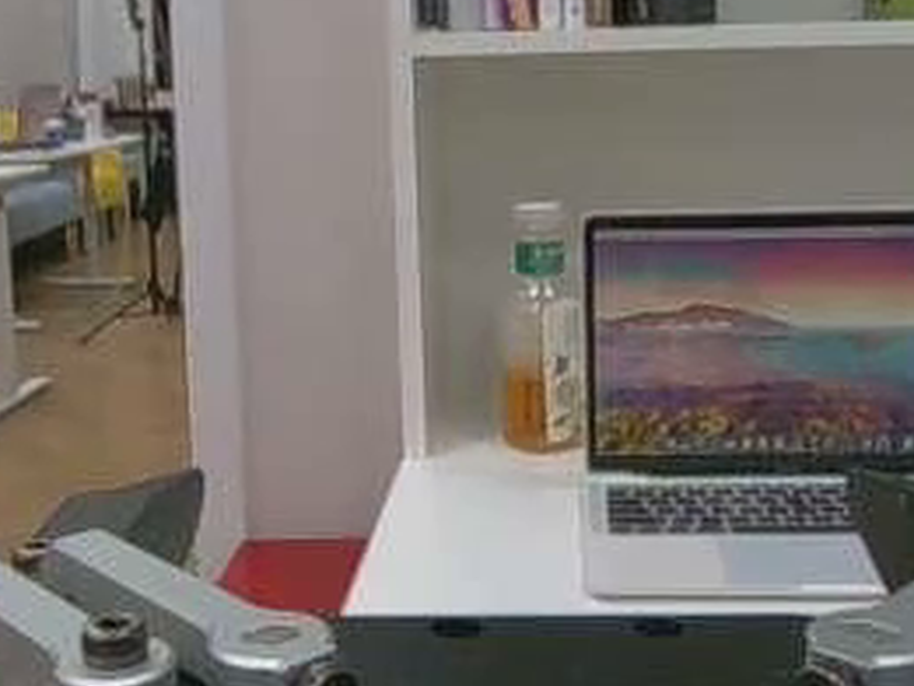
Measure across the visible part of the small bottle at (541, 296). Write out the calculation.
Physical span: about 20.0 cm
Edges: (541, 204), (541, 449)
Apparent span = 449 - 204 = 245 px
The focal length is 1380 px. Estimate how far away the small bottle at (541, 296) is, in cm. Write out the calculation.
Distance from the camera = focal length * physical span / apparent span = 1380 * 20.0 / 245 = 112.7 cm
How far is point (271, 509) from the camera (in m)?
1.399
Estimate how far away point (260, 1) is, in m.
1.347
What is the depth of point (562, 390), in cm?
112.3
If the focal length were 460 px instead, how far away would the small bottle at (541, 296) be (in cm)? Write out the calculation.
Distance from the camera = focal length * physical span / apparent span = 460 * 20.0 / 245 = 37.6 cm
